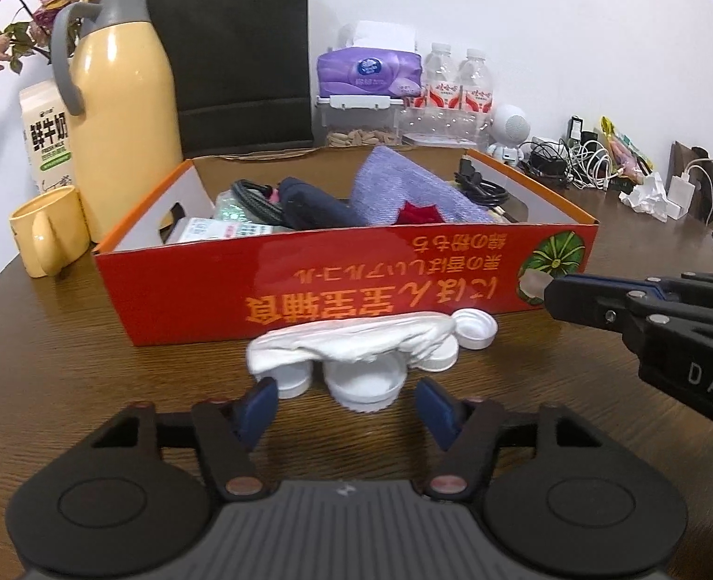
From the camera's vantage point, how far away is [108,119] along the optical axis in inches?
9.99

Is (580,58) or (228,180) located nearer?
(228,180)

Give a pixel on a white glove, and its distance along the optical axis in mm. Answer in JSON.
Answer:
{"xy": [350, 343], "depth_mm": 134}

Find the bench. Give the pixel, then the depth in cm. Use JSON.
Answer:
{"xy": [70, 359], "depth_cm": 17.9}

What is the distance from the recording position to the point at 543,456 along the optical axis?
0.063 m

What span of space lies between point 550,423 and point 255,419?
92 mm

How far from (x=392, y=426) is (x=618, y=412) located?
138 millimetres

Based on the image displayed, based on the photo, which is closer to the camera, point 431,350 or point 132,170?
point 431,350

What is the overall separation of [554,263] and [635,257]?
0.777 feet

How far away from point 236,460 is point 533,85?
2.501 ft

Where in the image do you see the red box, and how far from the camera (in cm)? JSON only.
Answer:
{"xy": [345, 285], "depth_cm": 19.1}

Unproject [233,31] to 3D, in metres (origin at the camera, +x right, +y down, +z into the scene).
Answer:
(-0.159, -0.342, 0.346)

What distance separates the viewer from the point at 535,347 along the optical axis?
202mm

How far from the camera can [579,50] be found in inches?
19.83

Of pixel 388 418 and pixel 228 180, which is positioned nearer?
pixel 388 418

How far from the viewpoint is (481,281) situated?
0.679 ft

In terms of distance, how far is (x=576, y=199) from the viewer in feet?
1.635

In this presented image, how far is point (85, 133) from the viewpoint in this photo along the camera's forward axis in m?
0.250

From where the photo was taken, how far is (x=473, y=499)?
0.185 ft

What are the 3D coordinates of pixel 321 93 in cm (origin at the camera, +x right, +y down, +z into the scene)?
(-4.4, -25.9, 40.9)
